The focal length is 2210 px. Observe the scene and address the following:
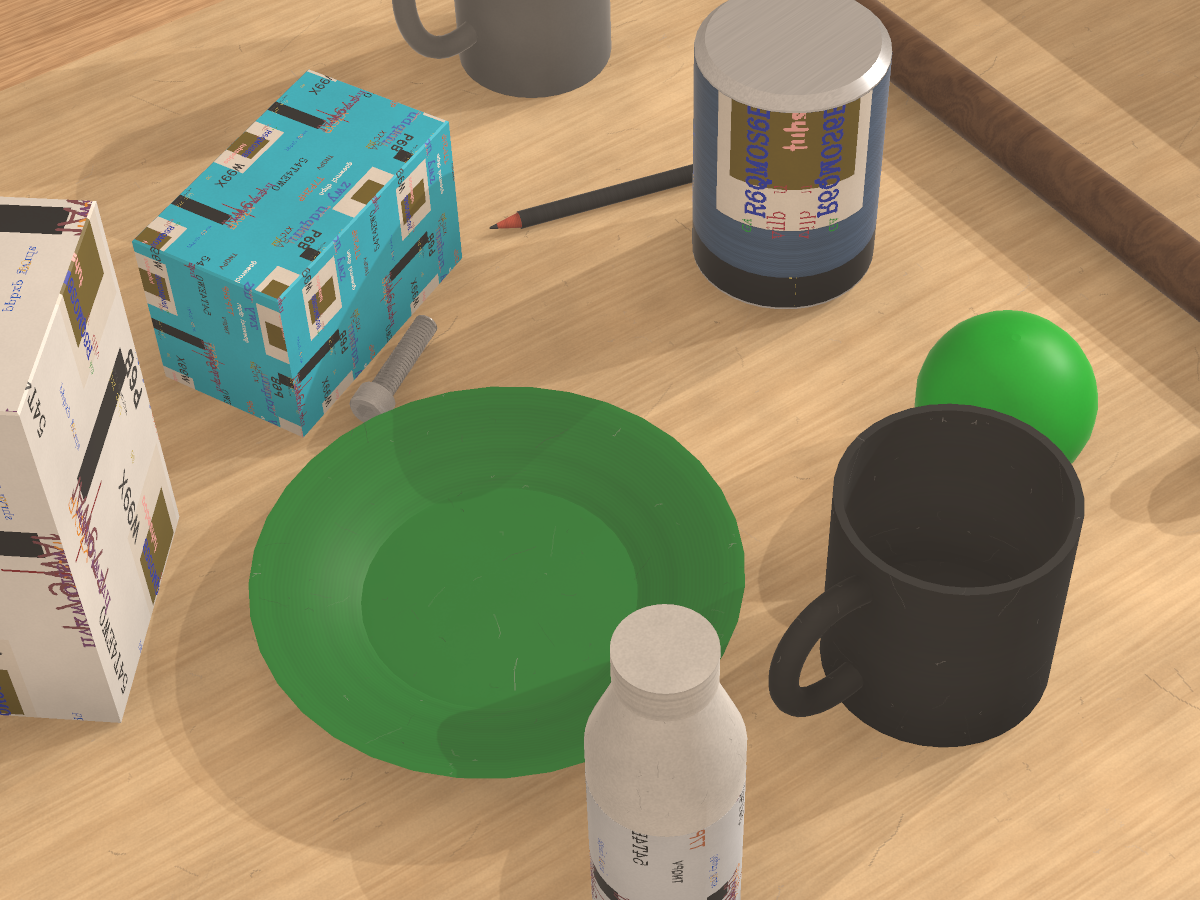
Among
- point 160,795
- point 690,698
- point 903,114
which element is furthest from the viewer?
point 903,114

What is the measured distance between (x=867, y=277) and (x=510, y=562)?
0.669 ft

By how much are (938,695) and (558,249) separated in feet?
0.916

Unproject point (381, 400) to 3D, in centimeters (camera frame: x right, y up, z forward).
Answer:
(-8.3, 1.9, 84.0)

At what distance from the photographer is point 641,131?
959mm

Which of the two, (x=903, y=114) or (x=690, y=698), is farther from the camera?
(x=903, y=114)

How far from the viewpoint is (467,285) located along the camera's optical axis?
89.9 centimetres

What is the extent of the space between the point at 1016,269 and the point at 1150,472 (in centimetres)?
11.5

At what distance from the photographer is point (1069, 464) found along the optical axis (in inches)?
28.25

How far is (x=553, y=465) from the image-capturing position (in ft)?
2.700

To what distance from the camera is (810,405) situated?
0.851 metres

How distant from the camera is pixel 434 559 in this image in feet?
2.627

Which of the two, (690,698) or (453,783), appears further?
(453,783)

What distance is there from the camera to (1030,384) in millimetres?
774

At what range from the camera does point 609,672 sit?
764 mm

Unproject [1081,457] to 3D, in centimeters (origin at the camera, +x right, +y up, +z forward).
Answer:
(18.1, -0.3, 83.1)

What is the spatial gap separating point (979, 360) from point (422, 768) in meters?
0.242

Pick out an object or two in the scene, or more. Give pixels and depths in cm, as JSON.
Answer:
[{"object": "can", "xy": [788, 148], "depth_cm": 81.7}, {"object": "mug", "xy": [945, 530], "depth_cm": 78.1}]
